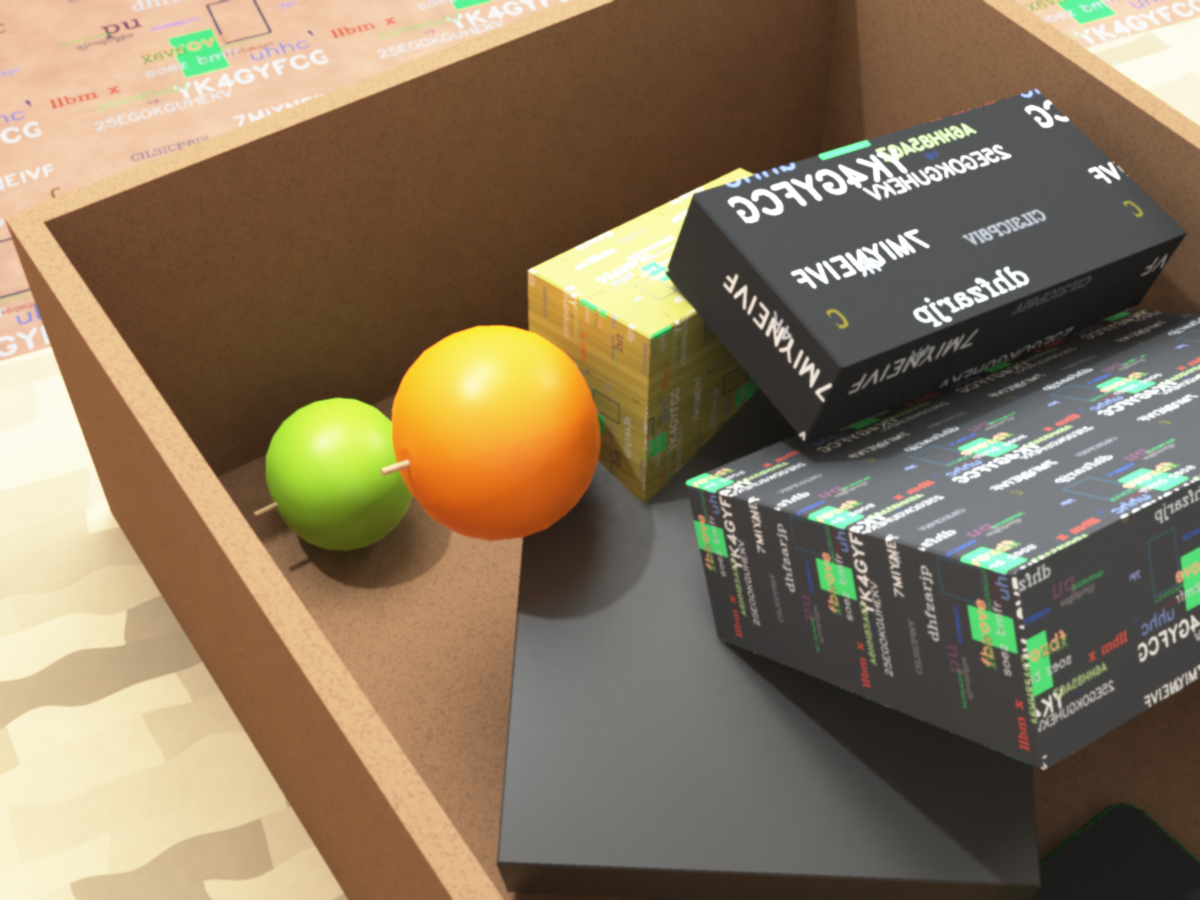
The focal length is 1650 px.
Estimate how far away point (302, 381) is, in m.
0.730
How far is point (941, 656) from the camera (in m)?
0.487
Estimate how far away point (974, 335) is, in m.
0.576
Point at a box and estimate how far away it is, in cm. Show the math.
Position in the image: (917, 258)
Opposite edges: (877, 137), (976, 372)
Apparent size = sqrt((976 - 877)**2 + (372 - 137)**2) = 255 px
Real size ~ 9.5 cm
Depth = focal length * real size / apparent size = 1650 * 9.5 / 255 = 61.5 cm
